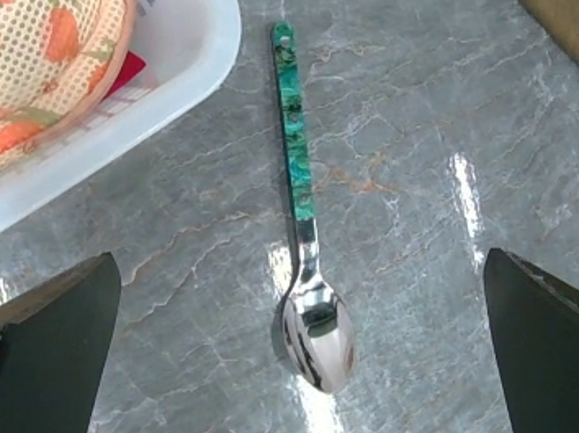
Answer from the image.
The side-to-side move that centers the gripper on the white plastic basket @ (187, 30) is 5.0 centimetres to the left.
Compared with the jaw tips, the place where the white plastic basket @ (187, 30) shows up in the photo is higher.
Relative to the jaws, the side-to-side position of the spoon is 0.8 centimetres to the right.
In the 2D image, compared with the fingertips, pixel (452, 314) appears lower.
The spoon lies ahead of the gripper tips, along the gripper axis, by 8.2 centimetres.
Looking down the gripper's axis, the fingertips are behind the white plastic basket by 14.8 centimetres.
